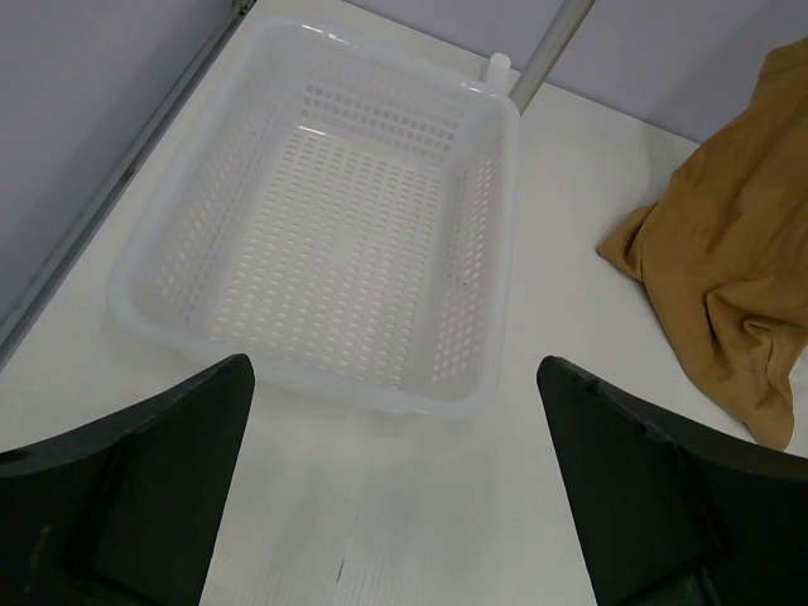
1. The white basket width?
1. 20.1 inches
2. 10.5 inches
2
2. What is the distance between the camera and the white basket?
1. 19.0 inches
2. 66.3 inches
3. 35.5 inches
1
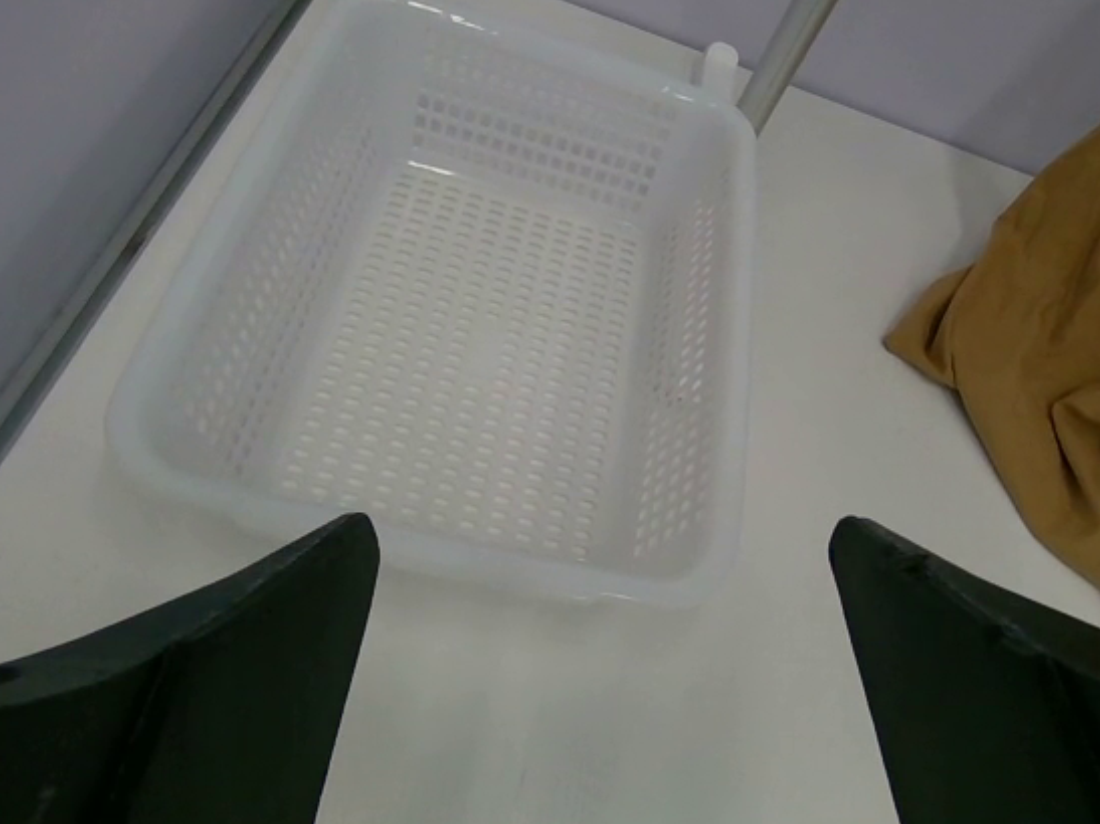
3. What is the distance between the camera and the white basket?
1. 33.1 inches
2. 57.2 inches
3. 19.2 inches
3
